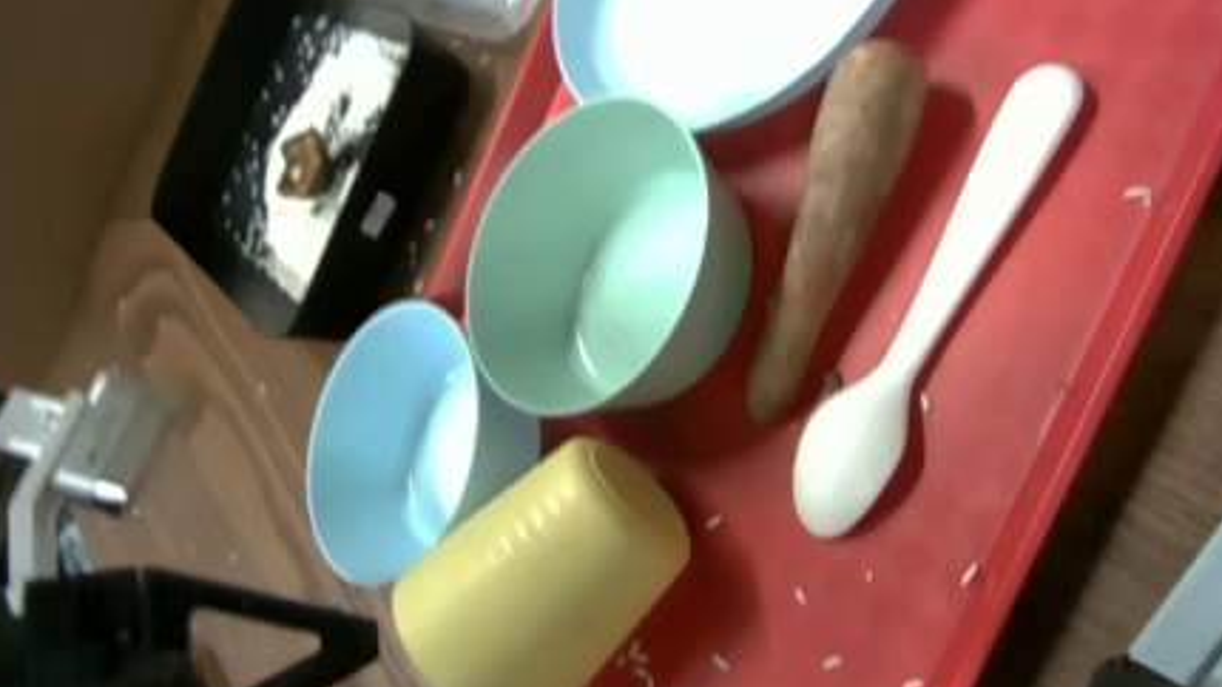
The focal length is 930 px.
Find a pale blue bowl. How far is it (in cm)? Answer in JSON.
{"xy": [419, 438], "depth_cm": 44.0}
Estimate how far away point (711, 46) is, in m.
0.368
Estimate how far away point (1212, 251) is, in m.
0.240
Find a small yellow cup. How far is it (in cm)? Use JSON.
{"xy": [527, 594], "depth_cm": 29.0}
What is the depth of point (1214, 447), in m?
0.230
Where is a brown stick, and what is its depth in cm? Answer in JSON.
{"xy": [868, 120], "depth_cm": 28.3}
